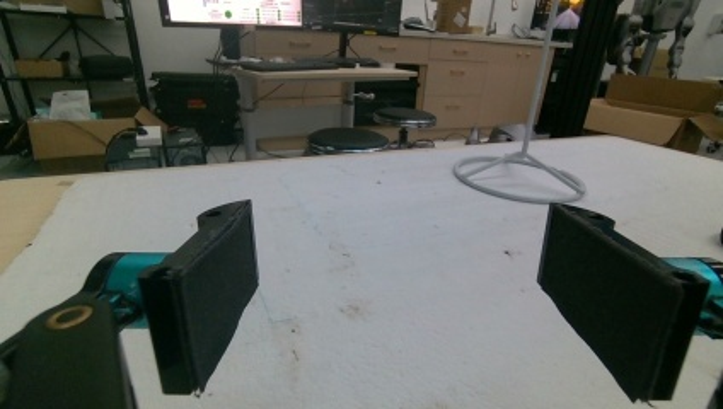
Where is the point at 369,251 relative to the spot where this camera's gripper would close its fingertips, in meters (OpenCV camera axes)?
(-0.004, 0.026, 0.151)

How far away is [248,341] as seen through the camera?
0.179 metres

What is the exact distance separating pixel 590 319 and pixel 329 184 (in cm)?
31.8

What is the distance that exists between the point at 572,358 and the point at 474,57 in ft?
8.714

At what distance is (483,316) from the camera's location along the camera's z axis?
0.675 feet

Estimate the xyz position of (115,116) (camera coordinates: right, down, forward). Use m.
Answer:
(-1.544, -0.552, 2.299)

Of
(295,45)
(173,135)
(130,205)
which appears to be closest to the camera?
(130,205)

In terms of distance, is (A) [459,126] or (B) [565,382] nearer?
(B) [565,382]

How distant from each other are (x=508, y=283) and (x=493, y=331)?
0.051 meters

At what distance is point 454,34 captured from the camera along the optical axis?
2.380 metres

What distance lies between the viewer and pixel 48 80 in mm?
2495

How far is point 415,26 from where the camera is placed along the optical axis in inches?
94.76

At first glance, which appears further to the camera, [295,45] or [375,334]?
[295,45]

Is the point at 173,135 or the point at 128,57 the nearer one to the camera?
the point at 173,135

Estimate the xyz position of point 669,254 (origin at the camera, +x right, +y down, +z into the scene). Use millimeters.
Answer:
(240, 39, 286)

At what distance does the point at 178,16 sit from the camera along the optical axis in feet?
4.451

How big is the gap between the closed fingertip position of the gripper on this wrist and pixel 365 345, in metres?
0.092

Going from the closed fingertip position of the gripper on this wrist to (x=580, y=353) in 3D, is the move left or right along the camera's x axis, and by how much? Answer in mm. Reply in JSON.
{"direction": "right", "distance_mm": 100}

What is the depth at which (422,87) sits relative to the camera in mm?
2439

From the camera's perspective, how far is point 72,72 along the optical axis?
256.6 cm

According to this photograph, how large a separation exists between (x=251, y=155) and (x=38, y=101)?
6.127 feet

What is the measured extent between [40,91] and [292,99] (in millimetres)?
1800

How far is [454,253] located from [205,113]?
8.202 ft

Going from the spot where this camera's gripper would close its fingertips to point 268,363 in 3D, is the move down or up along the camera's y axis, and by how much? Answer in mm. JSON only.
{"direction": "down", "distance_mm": 65}

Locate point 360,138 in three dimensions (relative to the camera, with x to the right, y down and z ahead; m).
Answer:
(-0.004, -0.253, 1.421)

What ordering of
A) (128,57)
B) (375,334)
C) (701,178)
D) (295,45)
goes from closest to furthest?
(375,334)
(701,178)
(295,45)
(128,57)

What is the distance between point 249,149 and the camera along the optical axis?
186.5 centimetres
